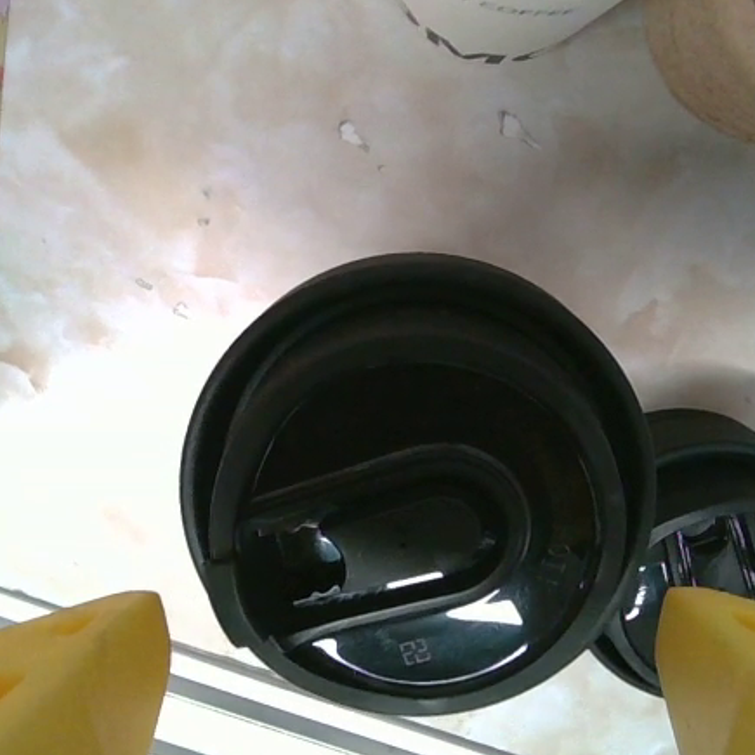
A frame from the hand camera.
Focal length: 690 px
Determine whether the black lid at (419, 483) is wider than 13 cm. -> No.
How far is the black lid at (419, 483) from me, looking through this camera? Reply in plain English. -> Along the camera's viewing axis, the black lid at (419, 483) is 112 mm out.
